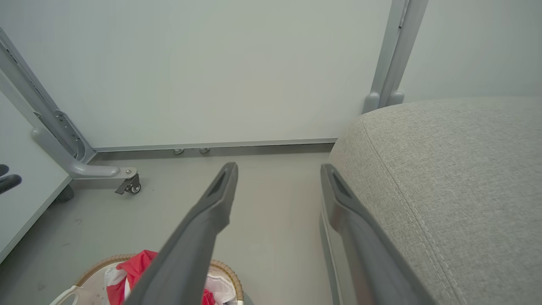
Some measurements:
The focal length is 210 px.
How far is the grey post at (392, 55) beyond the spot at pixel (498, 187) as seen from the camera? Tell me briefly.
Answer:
By about 33.0 centimetres.
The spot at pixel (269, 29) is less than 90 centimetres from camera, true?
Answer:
yes
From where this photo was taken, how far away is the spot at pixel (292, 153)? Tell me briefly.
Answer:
Estimated at 75.0 centimetres.
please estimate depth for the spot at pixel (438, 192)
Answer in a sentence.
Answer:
It's roughly 19.9 centimetres from the lens.
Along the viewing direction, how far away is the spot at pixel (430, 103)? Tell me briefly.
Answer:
Close to 31.1 centimetres.
